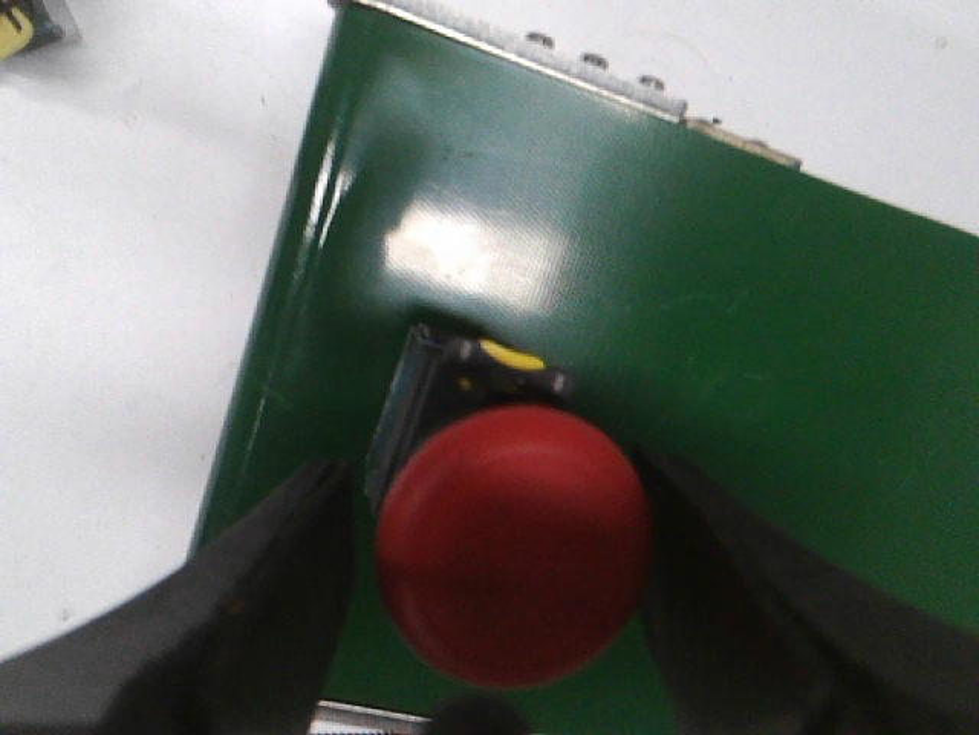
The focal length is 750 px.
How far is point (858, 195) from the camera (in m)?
0.181
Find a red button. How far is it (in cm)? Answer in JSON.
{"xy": [514, 539], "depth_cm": 10.5}
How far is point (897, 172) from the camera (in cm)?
25.7
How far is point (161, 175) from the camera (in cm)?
21.9
